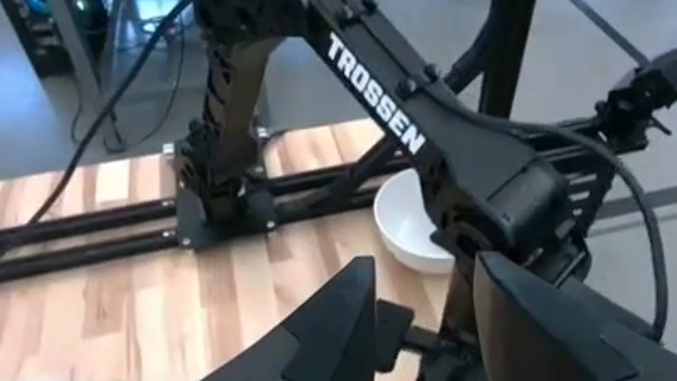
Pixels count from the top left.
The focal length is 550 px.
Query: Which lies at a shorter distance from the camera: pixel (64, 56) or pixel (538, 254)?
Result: That's pixel (538, 254).
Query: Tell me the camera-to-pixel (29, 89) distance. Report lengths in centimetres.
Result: It's roughly 248.2cm from the lens.
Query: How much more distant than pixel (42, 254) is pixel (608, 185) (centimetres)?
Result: The gap is 13.0cm.
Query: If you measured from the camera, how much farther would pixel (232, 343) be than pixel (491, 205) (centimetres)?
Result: It's 32.0cm farther away.
